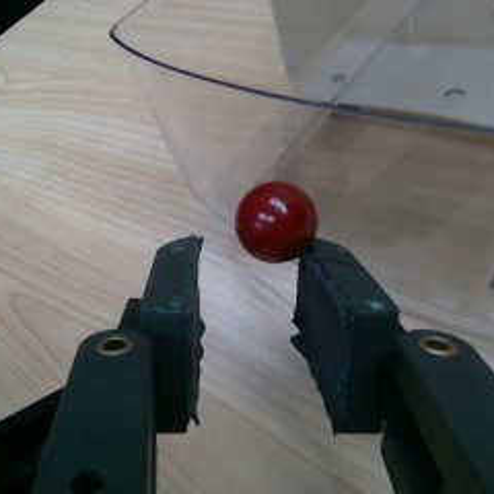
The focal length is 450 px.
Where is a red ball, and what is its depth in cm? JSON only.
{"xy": [276, 213], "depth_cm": 8.8}
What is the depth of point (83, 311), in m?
0.171
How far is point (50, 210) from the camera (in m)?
0.216
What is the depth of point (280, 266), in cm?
15.5
